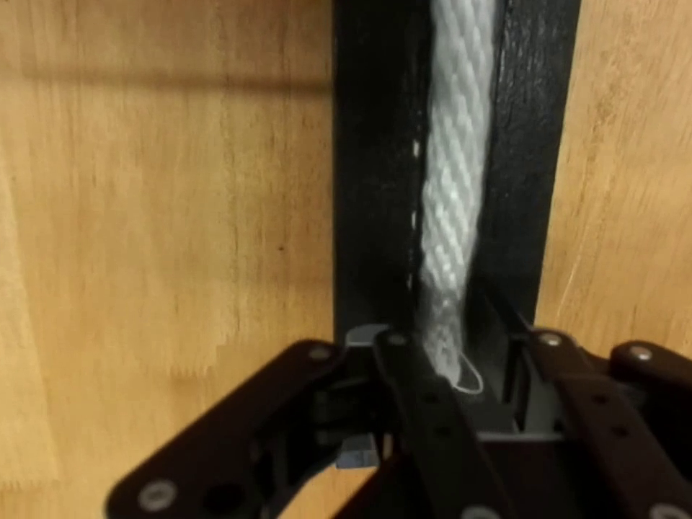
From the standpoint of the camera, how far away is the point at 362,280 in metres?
0.170

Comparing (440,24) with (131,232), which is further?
(131,232)

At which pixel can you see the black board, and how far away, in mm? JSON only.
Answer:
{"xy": [380, 174], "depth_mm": 157}

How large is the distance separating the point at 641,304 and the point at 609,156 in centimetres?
7.4

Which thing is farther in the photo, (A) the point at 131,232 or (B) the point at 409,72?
(A) the point at 131,232

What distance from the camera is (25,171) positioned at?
0.676 feet

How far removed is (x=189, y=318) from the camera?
0.765ft

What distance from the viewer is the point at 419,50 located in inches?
5.72

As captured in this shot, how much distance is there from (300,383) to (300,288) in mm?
124

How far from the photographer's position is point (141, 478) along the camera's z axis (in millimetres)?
84

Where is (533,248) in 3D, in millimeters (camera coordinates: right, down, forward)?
(59, -4, 167)

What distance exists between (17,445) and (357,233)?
0.203m

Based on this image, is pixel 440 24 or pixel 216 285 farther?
pixel 216 285

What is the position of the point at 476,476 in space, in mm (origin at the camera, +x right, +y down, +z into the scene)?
(18, 31, 75)

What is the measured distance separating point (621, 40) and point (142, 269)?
213 mm

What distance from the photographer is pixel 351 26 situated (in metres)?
0.145

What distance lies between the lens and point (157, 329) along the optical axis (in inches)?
9.20

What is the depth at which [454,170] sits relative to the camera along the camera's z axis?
153 mm
